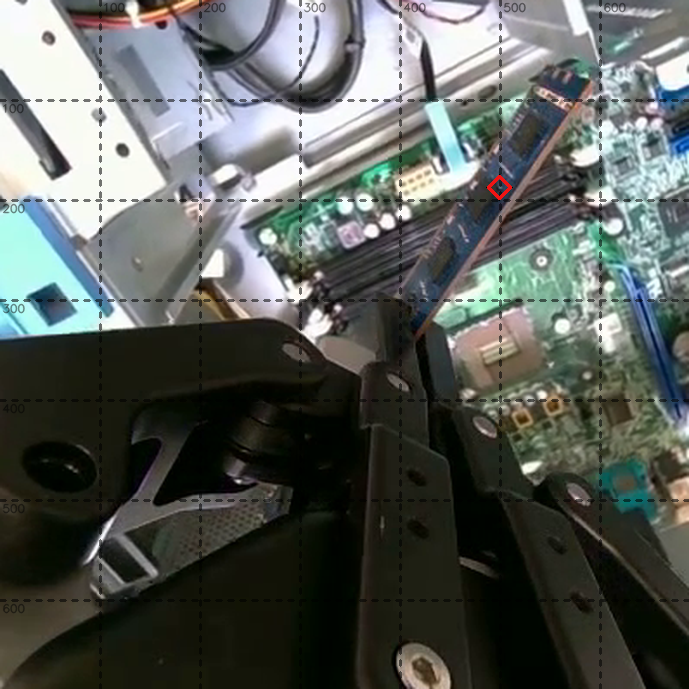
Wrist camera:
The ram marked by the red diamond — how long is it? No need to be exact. Approximately 6 centimetres
